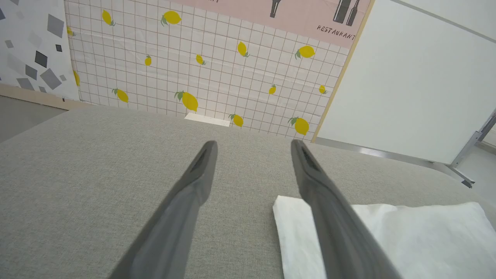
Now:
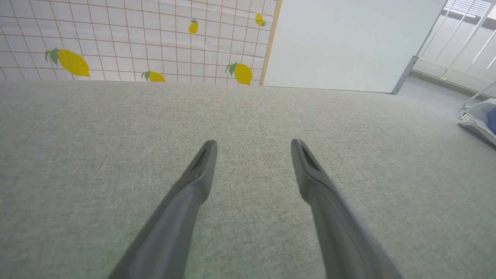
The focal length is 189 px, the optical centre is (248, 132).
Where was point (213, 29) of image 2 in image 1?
[286, 92]
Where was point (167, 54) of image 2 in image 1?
[250, 105]
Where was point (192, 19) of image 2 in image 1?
[272, 85]
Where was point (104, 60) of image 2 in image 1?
[208, 103]
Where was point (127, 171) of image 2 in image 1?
[264, 176]
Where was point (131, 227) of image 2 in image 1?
[270, 194]
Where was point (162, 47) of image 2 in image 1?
[247, 100]
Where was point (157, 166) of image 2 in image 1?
[274, 177]
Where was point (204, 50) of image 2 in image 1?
[276, 105]
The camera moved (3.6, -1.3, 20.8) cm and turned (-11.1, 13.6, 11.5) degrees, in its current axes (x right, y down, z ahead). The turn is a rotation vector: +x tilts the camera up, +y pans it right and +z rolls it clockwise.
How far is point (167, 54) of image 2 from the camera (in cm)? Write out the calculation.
Match in image 1: (250, 105)
Lens distortion: small
With the camera's turn undone = (250, 105) rotated by (11.1, -13.6, -11.5) degrees = (194, 70)
Parallax in x = 194 - 167 = 27 px
Pixels from centre = 194 - 248 = -54 px
Depth = (focal length · move right - pixels from centre · move ahead) / parallax = (189 · 3.6 - (-54) · 20.8) / 27 = (680.4 - (-1123.2)) / 27 = 1803.6 / 27 = 66.8 cm
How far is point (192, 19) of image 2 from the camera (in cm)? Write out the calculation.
Match in image 1: (272, 85)
Lens distortion: small
With the camera's turn undone = (272, 85) rotated by (11.1, -13.6, -11.5) degrees = (213, 44)
Parallax in y = 44 - 19 = 25 px
Pixels from centre = 44 - 132 = -88 px
Depth = (focal length · move down - pixels from centre · move ahead) / parallax = (189 · (-1.3) - (-88) · 20.8) / 25 = (-245.7 - (-1830.4)) / 25 = 1584.7 / 25 = 63.4 cm
